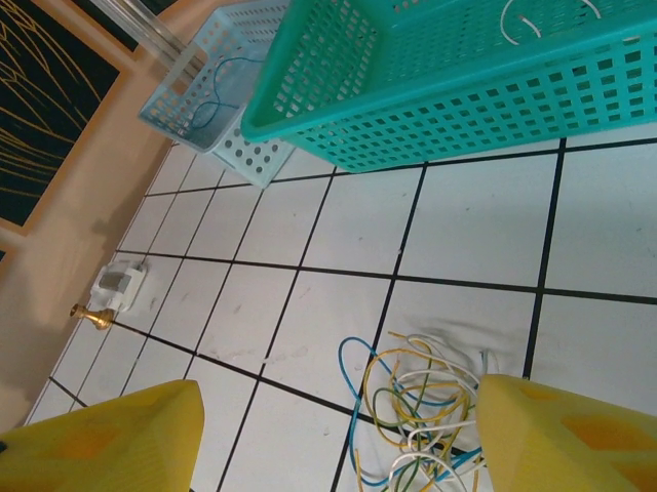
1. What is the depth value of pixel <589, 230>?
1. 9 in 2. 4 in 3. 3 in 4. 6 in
1. 9 in
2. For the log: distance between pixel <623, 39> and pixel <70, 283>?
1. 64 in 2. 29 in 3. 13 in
2. 29 in
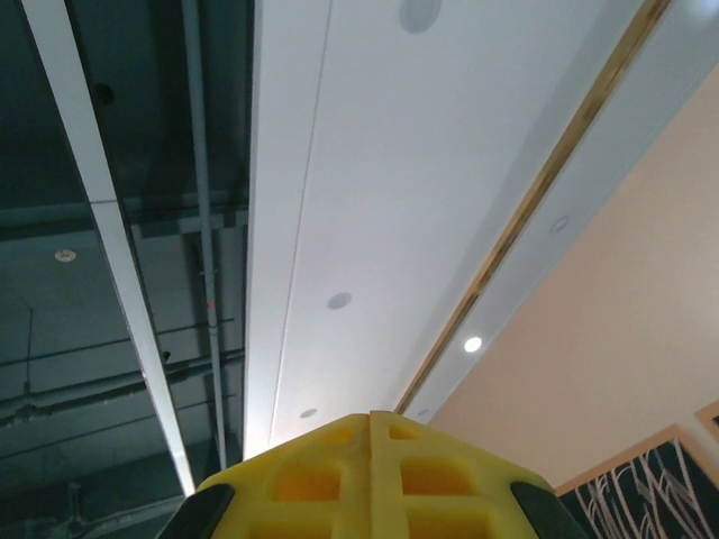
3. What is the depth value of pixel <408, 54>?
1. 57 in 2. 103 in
1. 57 in
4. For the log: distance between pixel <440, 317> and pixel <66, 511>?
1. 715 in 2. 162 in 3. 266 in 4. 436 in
2. 162 in
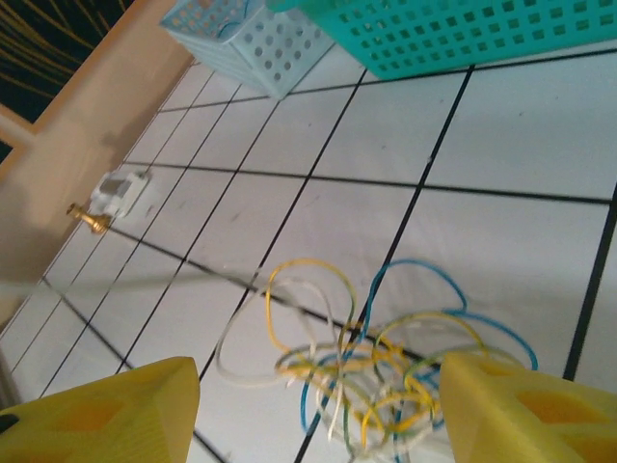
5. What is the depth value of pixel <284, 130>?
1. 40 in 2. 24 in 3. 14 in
3. 14 in
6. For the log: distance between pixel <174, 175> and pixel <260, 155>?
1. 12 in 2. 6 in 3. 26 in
2. 6 in
